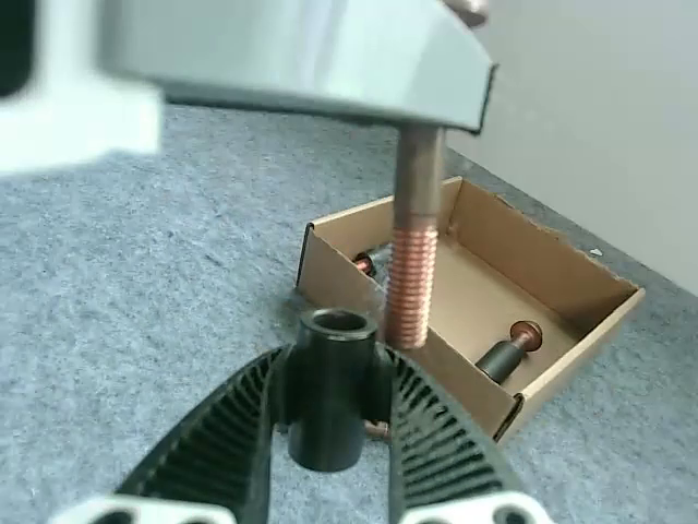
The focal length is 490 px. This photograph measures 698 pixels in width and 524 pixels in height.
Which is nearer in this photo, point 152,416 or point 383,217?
point 152,416

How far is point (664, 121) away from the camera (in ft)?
1.307

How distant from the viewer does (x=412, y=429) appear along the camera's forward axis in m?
0.092

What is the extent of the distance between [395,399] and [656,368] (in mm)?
303

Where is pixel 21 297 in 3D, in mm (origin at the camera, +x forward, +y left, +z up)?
(261, 180, -19)

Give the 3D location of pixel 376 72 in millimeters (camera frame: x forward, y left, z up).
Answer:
(61, -2, 23)

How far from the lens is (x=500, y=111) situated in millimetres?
497

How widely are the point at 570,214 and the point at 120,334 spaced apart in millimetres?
401

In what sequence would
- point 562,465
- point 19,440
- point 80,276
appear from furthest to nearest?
point 80,276 > point 562,465 > point 19,440

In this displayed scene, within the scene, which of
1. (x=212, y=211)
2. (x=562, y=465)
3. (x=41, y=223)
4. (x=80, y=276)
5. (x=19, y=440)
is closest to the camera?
(x=19, y=440)

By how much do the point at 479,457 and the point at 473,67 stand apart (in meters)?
0.065

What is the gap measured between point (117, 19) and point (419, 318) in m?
0.080

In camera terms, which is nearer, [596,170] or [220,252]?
[220,252]

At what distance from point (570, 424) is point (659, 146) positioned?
0.260 meters

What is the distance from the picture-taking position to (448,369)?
0.236 m

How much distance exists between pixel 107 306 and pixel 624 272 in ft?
1.289

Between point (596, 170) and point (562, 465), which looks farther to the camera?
point (596, 170)

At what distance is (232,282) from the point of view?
30.5cm

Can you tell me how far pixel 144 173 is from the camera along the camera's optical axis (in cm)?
38.1

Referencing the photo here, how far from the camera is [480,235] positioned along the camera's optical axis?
378mm

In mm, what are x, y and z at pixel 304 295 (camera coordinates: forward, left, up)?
(309, 35, -21)

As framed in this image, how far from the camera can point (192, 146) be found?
42.9cm

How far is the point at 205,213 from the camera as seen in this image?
1.172 ft
